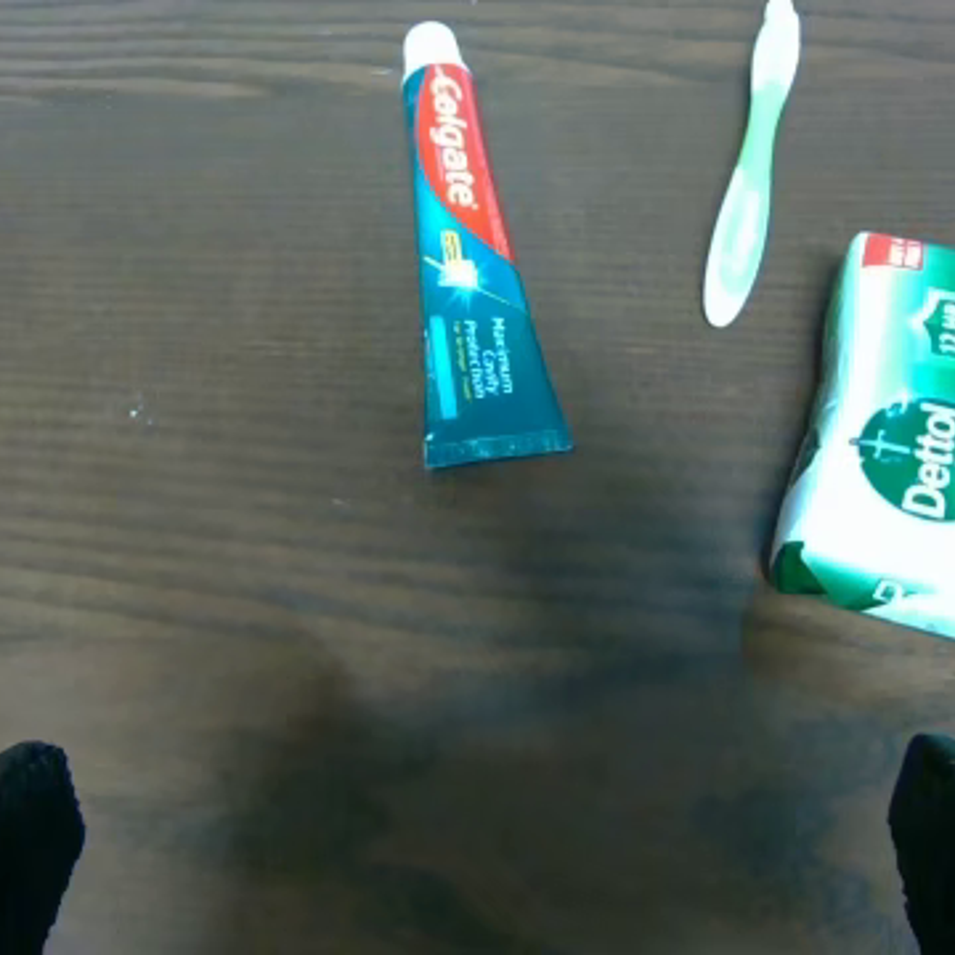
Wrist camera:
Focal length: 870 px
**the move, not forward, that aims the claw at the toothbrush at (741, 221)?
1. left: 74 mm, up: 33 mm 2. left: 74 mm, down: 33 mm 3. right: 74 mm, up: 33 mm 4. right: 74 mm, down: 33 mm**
3

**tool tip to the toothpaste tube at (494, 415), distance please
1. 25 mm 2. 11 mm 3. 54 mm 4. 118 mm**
4

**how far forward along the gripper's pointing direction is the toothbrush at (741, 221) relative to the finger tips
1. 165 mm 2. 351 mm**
1

